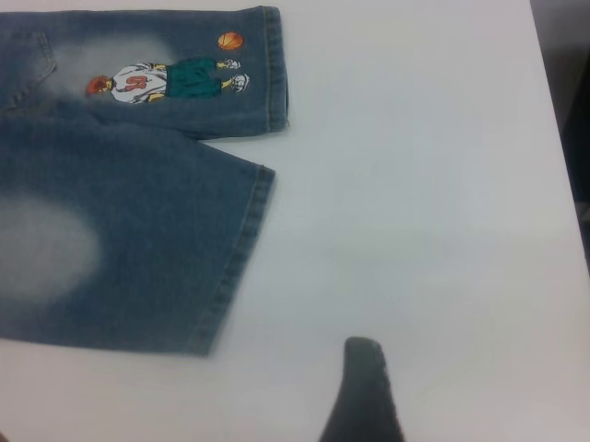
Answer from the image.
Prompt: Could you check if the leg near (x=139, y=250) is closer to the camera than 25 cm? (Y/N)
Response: N

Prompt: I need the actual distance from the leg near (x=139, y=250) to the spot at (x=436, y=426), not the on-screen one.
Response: 27.5 cm

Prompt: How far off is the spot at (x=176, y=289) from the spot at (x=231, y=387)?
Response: 9.4 cm

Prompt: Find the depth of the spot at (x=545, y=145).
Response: 52.6 cm

